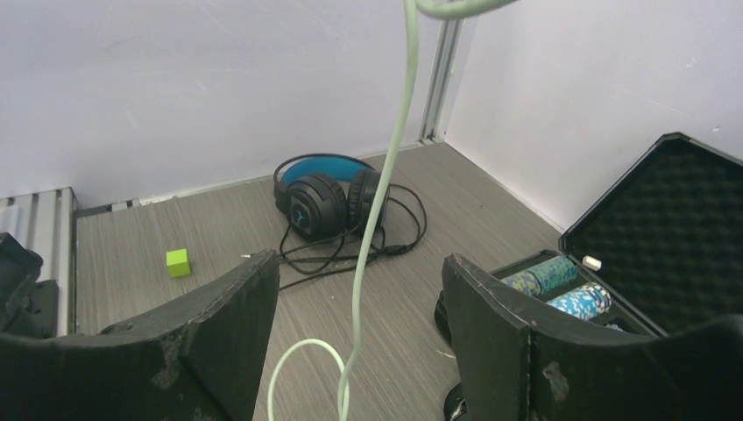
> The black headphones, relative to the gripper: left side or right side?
left
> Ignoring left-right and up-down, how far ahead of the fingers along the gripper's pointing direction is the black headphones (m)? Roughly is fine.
0.25
